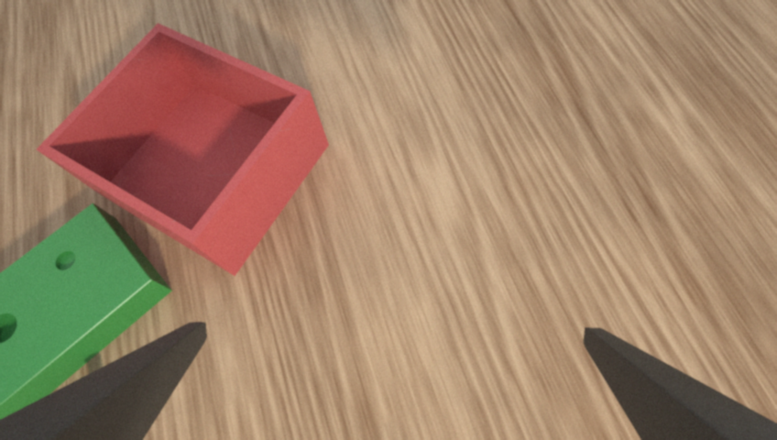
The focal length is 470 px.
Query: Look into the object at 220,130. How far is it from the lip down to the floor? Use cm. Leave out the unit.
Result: 5
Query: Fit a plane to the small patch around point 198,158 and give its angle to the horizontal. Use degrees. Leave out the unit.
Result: 0
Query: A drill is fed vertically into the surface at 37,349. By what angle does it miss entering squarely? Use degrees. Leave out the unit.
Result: 0
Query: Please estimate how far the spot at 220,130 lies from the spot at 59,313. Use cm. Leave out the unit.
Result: 14
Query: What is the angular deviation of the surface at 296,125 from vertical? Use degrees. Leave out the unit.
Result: 0
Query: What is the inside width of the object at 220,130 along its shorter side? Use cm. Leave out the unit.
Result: 9
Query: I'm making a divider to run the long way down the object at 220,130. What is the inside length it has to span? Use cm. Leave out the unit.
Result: 10
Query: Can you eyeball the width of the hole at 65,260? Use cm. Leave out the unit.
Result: 1
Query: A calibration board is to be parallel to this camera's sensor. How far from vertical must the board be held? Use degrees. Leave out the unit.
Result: 66
